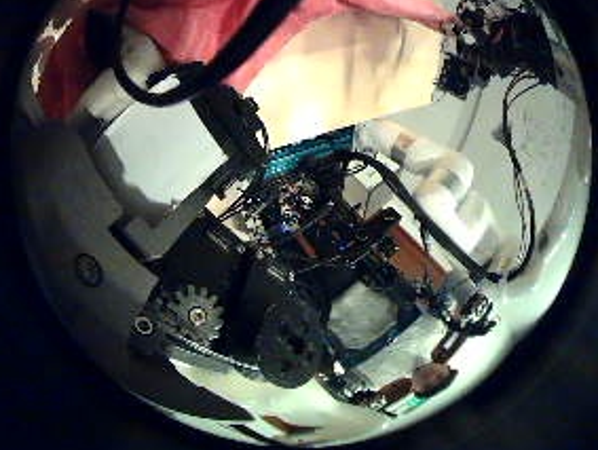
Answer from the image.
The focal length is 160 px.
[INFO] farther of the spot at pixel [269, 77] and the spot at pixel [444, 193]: spot at pixel [444, 193]
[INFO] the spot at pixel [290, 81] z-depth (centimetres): 18
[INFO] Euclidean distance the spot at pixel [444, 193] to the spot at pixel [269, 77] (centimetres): 37
